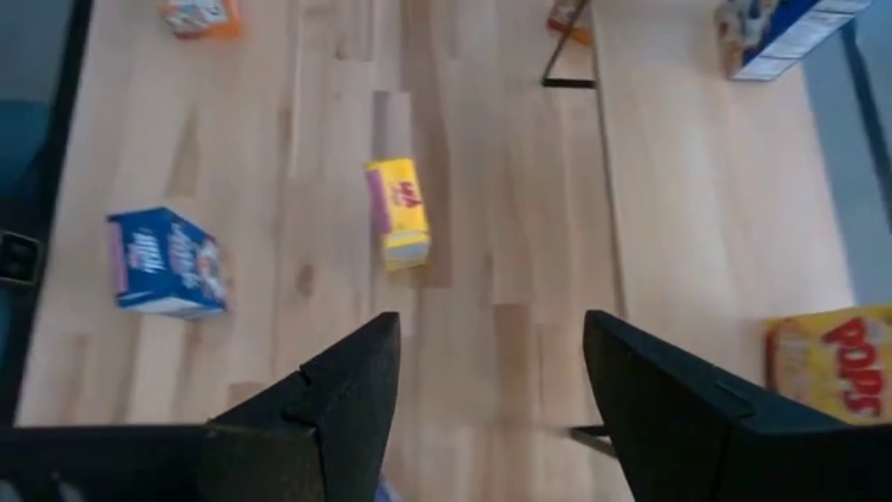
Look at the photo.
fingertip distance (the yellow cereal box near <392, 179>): 27.7 centimetres
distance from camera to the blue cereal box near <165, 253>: 34.0 centimetres
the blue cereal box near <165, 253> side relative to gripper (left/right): Left
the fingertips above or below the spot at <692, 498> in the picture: Above
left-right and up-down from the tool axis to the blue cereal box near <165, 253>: Left: 23.1 centimetres, down: 6.5 centimetres
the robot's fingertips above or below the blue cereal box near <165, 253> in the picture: Below
